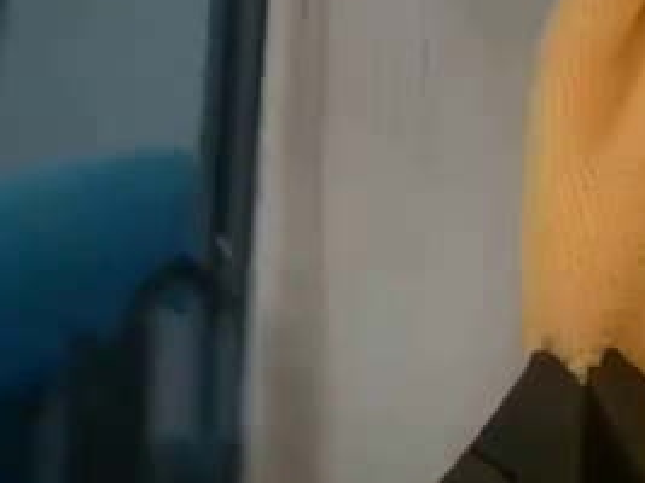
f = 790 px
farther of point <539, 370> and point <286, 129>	Point <286, 129>.
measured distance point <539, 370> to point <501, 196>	10.2 cm.
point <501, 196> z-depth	19.0 cm.
